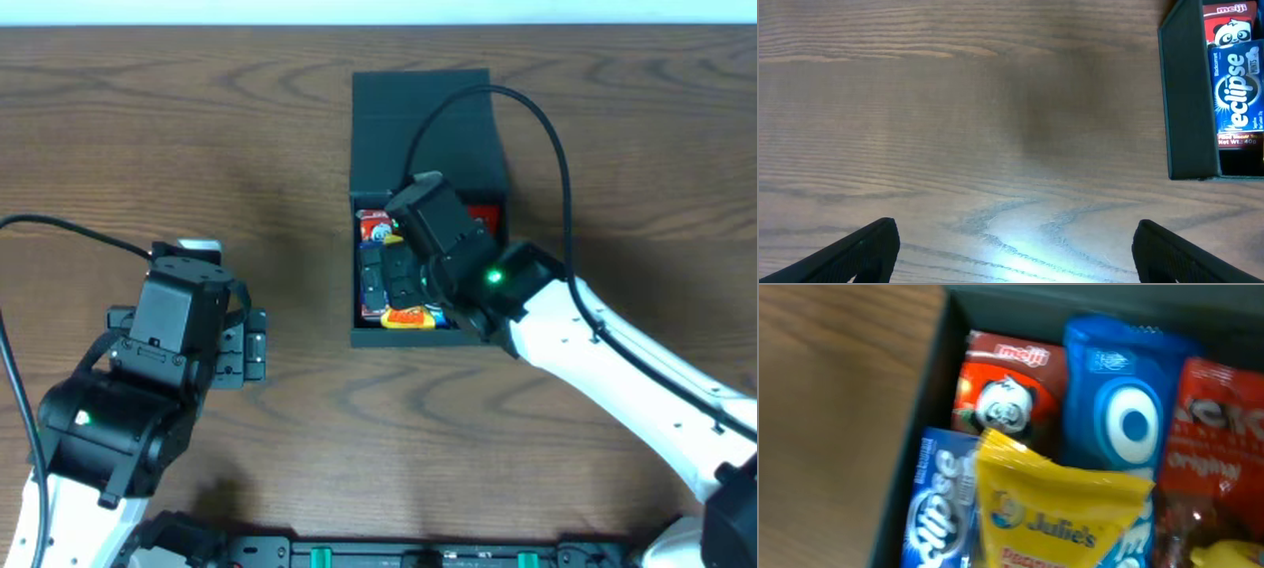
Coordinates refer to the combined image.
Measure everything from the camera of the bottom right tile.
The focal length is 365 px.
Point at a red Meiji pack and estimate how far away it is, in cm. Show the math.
Pixel: (1006, 386)
Endpoints: (960, 377), (1061, 401)
Size in the image = sqrt((1061 - 960)^2 + (401 - 377)^2) = 104 px
Physical size: about 5.2 cm
Distance = focal length * physical size / size in the image = 365 * 5.2 / 104 = 18.2 cm
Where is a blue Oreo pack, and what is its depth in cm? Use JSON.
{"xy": [1127, 419], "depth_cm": 14.3}
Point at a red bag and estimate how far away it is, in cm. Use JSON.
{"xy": [1228, 465], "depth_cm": 15.8}
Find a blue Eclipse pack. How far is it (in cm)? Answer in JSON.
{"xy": [942, 537], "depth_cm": 15.5}
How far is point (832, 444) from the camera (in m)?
0.26
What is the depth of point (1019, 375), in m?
0.17
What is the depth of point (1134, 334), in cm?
14.8
